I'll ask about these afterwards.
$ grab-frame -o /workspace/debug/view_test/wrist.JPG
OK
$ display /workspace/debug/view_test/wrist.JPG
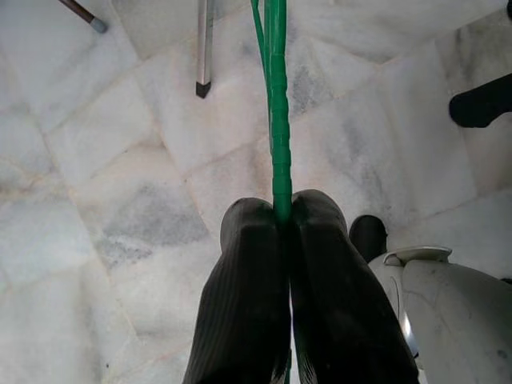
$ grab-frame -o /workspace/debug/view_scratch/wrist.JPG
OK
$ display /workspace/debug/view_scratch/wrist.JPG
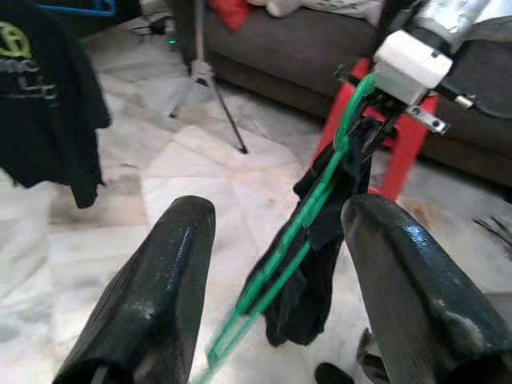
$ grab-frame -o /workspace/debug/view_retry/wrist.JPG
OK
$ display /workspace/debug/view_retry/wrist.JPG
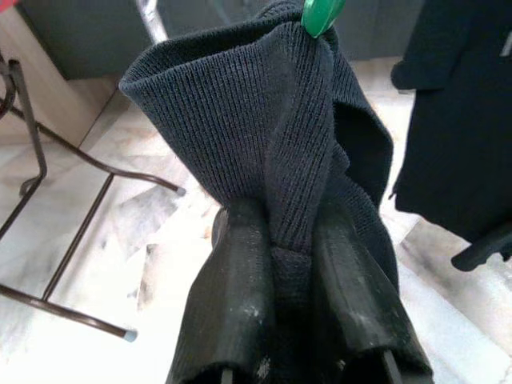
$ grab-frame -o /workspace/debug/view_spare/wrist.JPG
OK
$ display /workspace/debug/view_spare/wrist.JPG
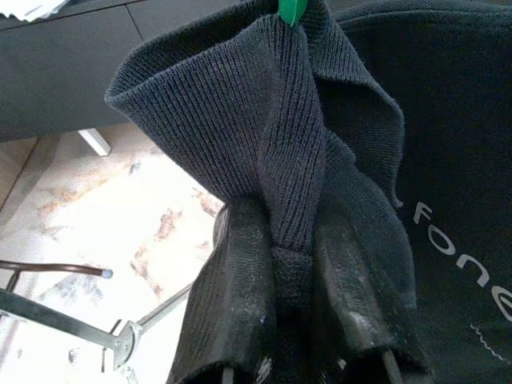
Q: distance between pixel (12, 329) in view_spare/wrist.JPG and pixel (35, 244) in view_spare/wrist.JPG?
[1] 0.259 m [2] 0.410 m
[1]
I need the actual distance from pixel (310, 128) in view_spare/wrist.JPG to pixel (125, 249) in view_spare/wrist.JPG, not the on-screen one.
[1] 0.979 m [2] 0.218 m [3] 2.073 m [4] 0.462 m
[1]
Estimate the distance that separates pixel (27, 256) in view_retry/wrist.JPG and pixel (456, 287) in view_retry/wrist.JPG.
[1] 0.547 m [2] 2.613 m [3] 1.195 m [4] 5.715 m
[3]
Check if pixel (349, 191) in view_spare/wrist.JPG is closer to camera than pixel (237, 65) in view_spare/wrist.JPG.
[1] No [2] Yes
[1]
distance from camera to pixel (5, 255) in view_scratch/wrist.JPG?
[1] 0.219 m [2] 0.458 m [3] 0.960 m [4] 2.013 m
[3]
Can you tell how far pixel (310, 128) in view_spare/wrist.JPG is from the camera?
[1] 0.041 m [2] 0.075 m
[2]
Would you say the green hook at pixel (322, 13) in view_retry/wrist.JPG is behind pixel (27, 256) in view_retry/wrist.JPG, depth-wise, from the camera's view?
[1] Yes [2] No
[2]
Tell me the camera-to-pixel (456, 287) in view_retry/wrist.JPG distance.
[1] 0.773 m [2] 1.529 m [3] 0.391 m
[1]
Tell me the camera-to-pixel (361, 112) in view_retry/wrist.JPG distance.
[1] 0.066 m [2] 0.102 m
[2]
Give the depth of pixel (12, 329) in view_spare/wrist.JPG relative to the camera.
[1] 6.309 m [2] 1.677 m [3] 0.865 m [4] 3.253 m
[3]
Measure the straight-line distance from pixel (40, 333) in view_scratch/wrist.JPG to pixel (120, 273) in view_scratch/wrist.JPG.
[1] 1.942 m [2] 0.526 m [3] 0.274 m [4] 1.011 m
[4]
